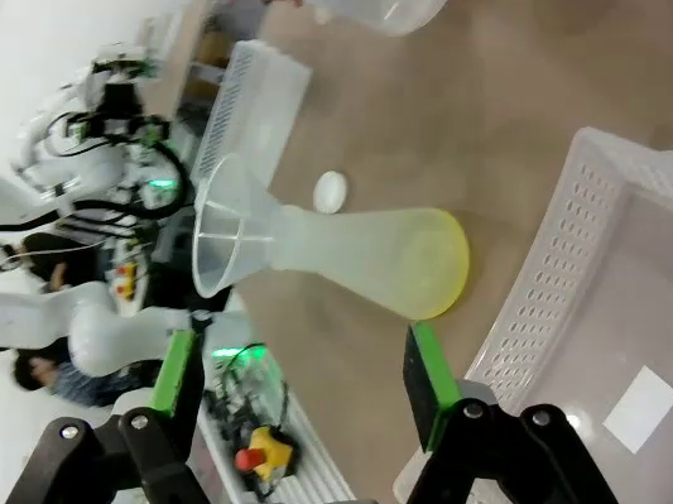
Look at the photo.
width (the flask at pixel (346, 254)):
7.2 centimeters.
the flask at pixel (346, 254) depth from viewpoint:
33.2 centimeters.
